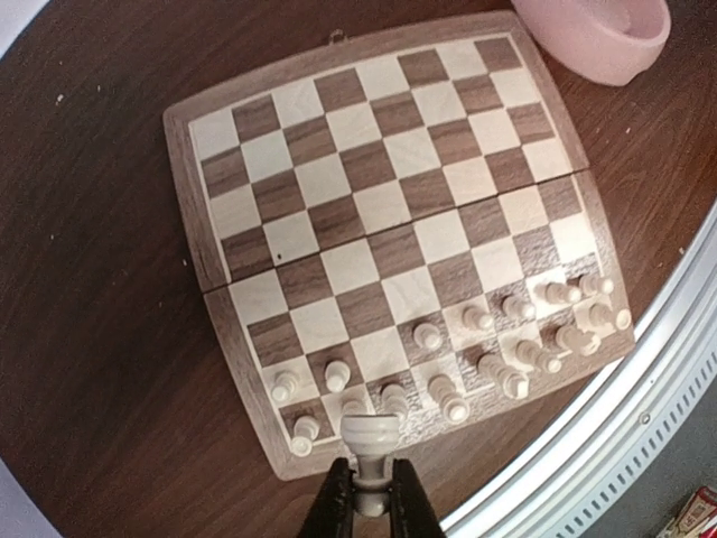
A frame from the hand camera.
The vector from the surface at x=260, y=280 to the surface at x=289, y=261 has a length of 2.3 centimeters.
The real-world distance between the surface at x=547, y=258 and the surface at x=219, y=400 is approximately 25.8 centimeters.
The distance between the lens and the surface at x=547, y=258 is 23.6 centimeters.
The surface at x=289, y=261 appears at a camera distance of 23.5 centimeters.
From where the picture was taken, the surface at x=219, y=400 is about 26.0 centimeters away.
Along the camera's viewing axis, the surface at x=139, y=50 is 25.8 centimeters out.
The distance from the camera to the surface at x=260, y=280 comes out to 23.5 centimeters.
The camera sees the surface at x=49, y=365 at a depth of 26.0 centimeters.
